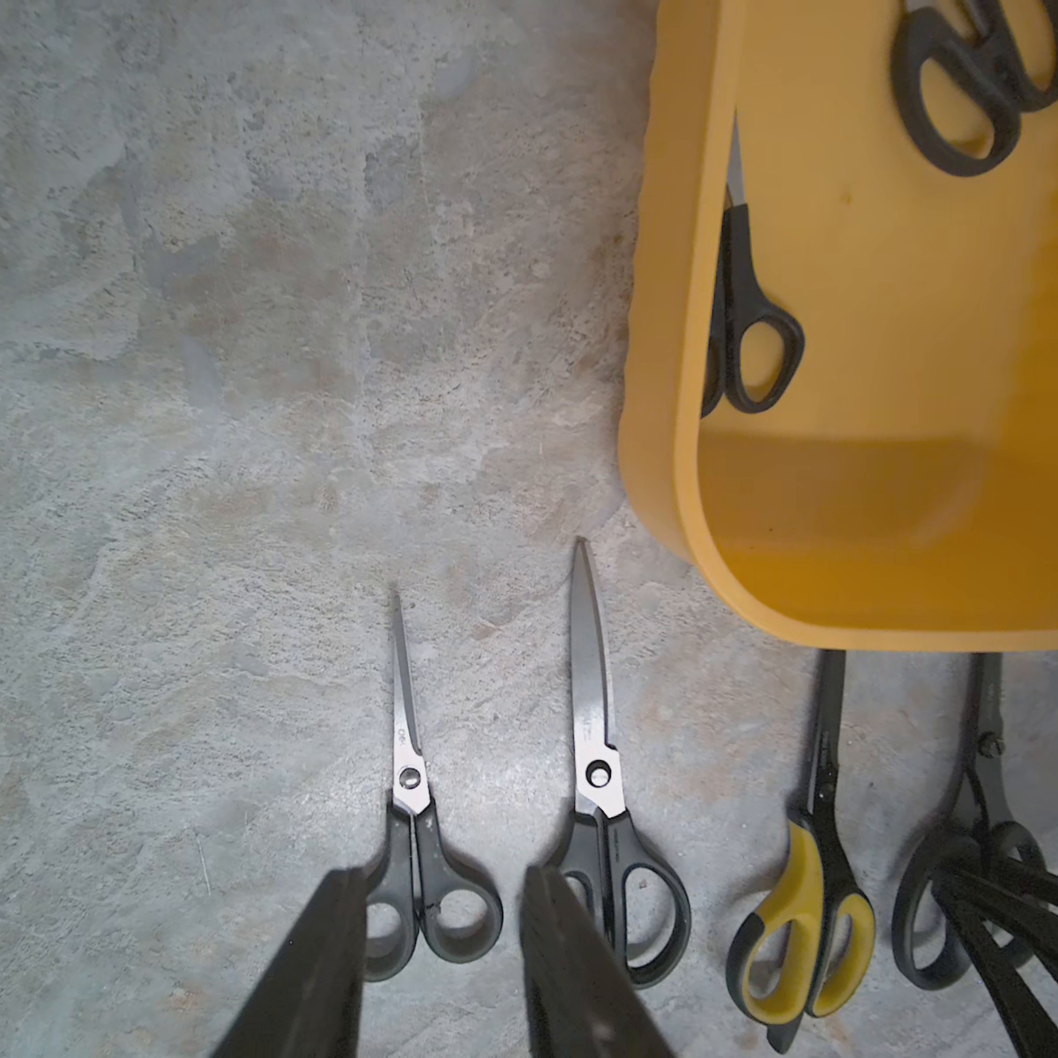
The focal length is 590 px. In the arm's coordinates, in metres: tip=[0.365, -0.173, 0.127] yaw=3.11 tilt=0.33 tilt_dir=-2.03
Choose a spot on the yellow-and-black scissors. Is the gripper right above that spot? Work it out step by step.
Yellow-and-black scissors: at (815, 897)
Where the gripper would land: (410, 650)
Gap right in the picture: about 0.155 m
Gap up in the picture: about -0.100 m
Picture right, in the arm's axes = (cos(yaw), sin(yaw)) = (cos(3.11), sin(3.11)) = (-1.000, 0.032)
Picture up, in the arm's axes = (-sin(yaw), cos(yaw)) = (-0.032, -1.000)
Move = gap right * picture right + gap up * picture up = 0.155 * (-1.000, 0.032) + (-0.100) * (-0.032, -1.000) = (-0.152, 0.105) m
Target = tip + move = (0.365, -0.173) + (-0.152, 0.105) = (0.213, -0.068) m
Length of the move = sqrt((-0.152)^2 + 0.105^2) = 0.185 m
Lined up (within 0.02 m)? 0.185 >= 0.02, so no
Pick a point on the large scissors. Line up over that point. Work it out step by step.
Large scissors: at (604, 850)
Where the gripper would land: (410, 650)
Gap right in the picture: about 0.070 m
Gap up in the picture: about -0.077 m
Picture right, in the arm's axes = (cos(yaw), sin(yaw)) = (cos(3.11), sin(3.11)) = (-1.000, 0.032)
Picture up, in the arm's axes = (-sin(yaw), cos(yaw)) = (-0.032, -1.000)
Move = gap right * picture right + gap up * picture up = 0.070 * (-1.000, 0.032) + (-0.077) * (-0.032, -1.000) = (-0.068, 0.079) m
Target = tip + move = (0.365, -0.173) + (-0.068, 0.079) = (0.297, -0.094) m
Length of the move = sqrt((-0.068)^2 + 0.079^2) = 0.104 m
Lined up before the move (within 0.02 m)? 0.104 >= 0.02, so no
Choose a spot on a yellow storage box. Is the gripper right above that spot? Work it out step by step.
Yellow storage box: at (986, 482)
Where the gripper would land: (410, 650)
Gap right in the picture: about 0.204 m
Gap up in the picture: about 0.050 m
Picture right, in the arm's axes = (cos(yaw), sin(yaw)) = (cos(3.11), sin(3.11)) = (-1.000, 0.032)
Picture up, in the arm's axes = (-sin(yaw), cos(yaw)) = (-0.032, -1.000)
Move = gap right * picture right + gap up * picture up = 0.204 * (-1.000, 0.032) + 0.050 * (-0.032, -1.000) = (-0.206, -0.043) m
Target = tip + move = (0.365, -0.173) + (-0.206, -0.043) = (0.159, -0.216) m
Length of the move = sqrt((-0.206)^2 + (-0.043)^2) = 0.210 m
Lined up (within 0.02 m)? 0.210 >= 0.02, so no
